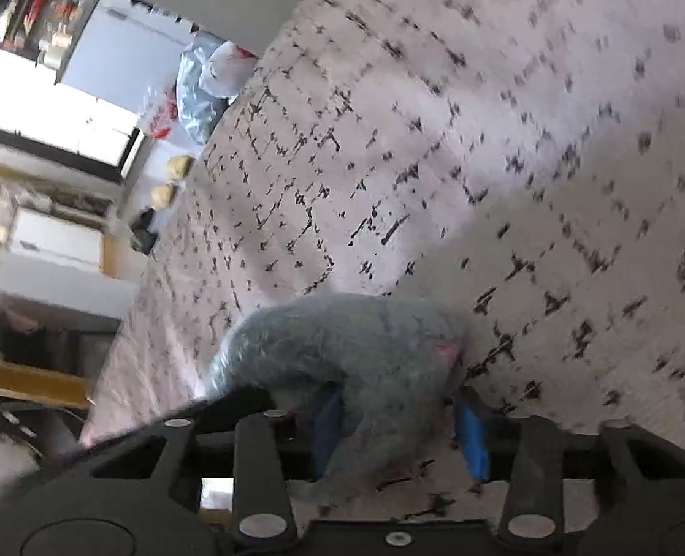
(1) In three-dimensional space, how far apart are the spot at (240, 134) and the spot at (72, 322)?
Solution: 156.8 centimeters
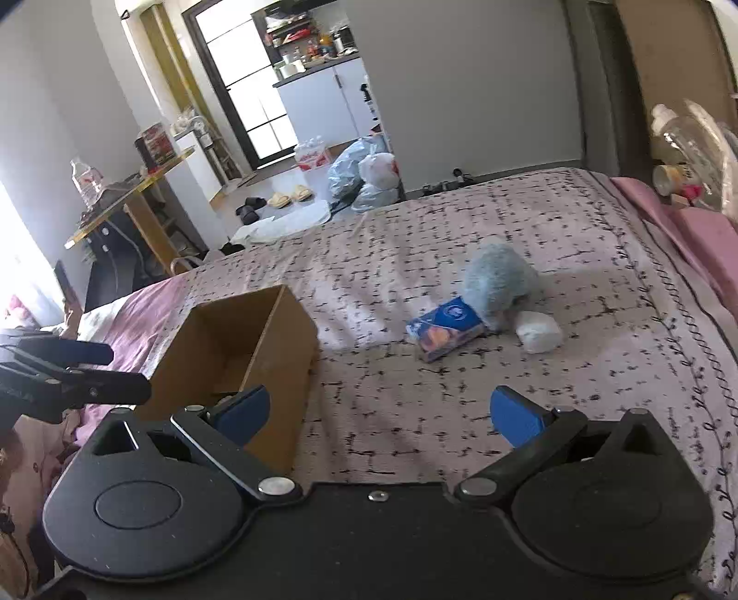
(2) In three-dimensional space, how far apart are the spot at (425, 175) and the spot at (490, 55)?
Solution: 66.3 centimeters
